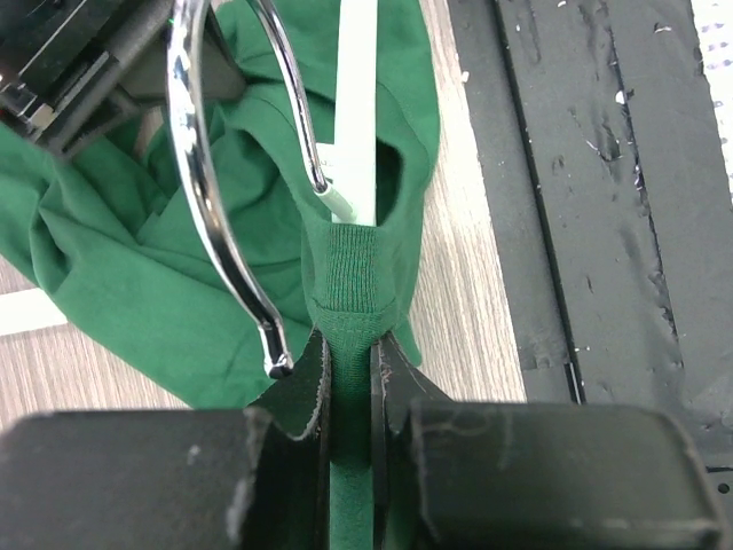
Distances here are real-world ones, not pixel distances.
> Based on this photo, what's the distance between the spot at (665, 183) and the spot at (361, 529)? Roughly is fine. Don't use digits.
ten inches
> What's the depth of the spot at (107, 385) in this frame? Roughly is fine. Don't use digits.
fourteen inches
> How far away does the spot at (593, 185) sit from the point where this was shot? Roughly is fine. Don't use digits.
eleven inches
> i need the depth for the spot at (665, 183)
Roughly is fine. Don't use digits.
eleven inches
